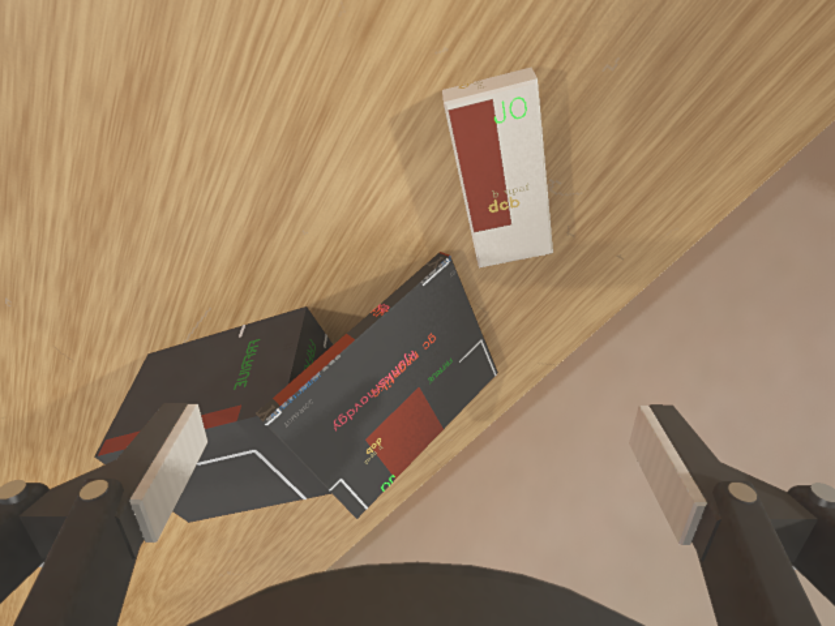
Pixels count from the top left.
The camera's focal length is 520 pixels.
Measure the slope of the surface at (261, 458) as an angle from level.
0°
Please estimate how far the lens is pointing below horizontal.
48°
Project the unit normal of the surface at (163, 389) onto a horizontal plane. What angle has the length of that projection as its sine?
90°
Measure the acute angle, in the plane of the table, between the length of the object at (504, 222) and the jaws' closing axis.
76°
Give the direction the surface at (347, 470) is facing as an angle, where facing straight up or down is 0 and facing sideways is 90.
41°
